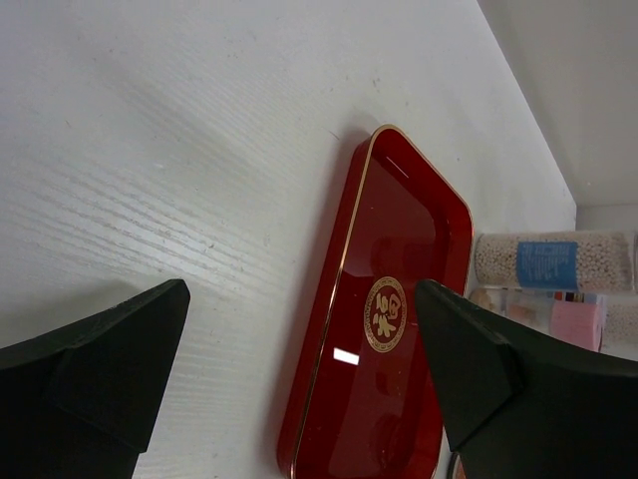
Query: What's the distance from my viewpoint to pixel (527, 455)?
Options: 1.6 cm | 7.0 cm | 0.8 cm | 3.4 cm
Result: 7.0 cm
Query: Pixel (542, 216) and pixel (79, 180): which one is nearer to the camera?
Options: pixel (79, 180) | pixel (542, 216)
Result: pixel (79, 180)
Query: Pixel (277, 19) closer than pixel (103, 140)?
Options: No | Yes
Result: No
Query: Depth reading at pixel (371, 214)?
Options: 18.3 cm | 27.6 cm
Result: 27.6 cm
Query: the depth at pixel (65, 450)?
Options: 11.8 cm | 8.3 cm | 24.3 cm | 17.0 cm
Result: 8.3 cm
